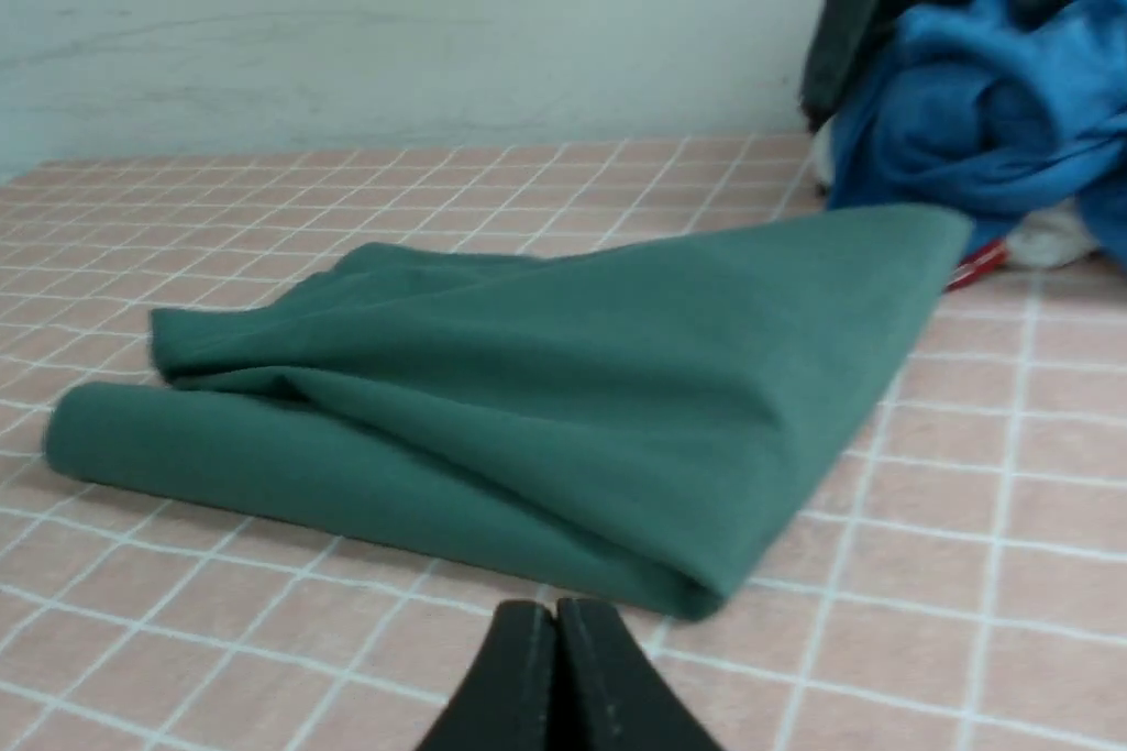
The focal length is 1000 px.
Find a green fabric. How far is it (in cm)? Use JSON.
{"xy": [567, 421], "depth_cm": 39.7}
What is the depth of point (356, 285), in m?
0.554
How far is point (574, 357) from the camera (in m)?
0.411
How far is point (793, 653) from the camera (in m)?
0.318
